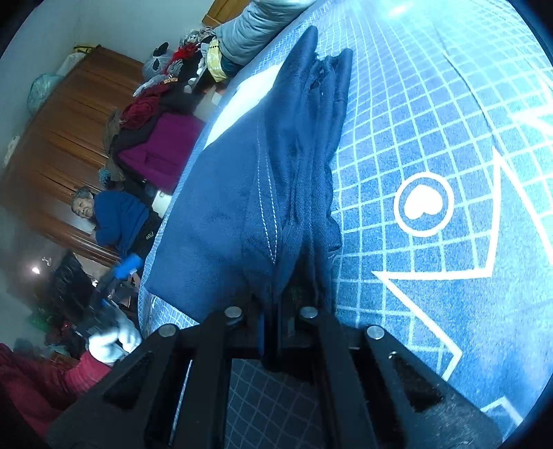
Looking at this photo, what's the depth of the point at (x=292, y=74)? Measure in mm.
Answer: About 163 mm from the camera.
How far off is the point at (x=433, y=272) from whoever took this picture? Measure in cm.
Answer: Maybe 7.4 cm.
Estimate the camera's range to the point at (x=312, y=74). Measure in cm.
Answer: The camera is 17.1 cm from the point at (x=312, y=74).
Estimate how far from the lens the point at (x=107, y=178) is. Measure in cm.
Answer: The point at (x=107, y=178) sits about 110.8 cm away.
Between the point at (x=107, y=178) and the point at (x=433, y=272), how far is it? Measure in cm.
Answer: About 161.7 cm apart.
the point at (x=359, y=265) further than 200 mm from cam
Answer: no
